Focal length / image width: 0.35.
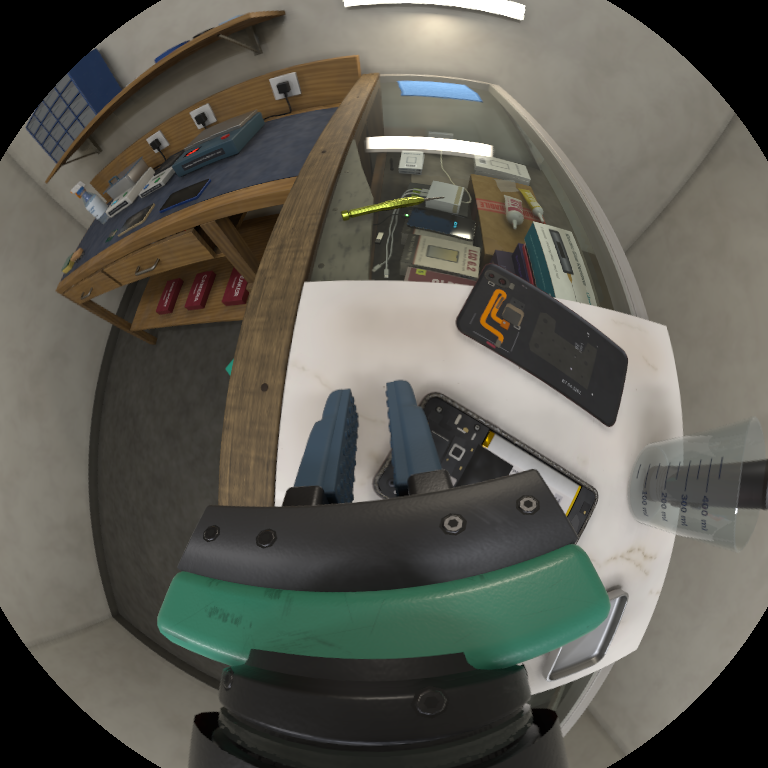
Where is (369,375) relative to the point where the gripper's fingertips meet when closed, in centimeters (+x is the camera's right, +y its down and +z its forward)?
(-0.4, -1.4, 5.6)

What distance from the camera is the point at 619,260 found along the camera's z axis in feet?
0.660

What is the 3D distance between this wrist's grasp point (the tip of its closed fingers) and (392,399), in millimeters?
21

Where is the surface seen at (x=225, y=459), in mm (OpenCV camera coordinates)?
(-117, 56, 168)

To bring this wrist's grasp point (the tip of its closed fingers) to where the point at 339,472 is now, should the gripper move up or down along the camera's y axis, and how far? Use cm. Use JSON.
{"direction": "down", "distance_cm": 1.7}

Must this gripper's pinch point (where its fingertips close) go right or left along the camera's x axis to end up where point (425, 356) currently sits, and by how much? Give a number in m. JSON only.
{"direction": "right", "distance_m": 0.033}

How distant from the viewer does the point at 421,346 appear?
179mm

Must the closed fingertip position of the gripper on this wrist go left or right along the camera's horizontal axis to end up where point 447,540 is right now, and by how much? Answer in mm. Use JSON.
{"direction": "right", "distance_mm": 16}

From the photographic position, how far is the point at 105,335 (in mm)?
1085

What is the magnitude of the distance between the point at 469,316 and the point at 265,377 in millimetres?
153

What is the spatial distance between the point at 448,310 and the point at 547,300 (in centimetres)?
8.7

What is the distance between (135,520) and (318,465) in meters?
1.790

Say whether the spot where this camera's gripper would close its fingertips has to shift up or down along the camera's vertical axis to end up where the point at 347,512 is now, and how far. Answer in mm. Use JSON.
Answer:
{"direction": "down", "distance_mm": 16}

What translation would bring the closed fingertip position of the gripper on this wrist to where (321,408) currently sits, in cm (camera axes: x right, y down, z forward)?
(-3.6, 0.8, 5.2)

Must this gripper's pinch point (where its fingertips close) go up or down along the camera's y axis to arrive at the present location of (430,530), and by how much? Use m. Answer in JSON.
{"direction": "down", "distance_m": 0.017}

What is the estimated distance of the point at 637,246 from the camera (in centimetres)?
80.8

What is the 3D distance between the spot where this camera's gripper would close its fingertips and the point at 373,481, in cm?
6.0

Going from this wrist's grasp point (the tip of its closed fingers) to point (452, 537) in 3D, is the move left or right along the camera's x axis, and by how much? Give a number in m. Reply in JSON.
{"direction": "right", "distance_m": 0.017}

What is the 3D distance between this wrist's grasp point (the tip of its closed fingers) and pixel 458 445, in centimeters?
6.9

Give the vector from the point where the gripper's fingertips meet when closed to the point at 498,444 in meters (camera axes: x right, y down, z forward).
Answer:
(0.077, 0.030, 0.034)
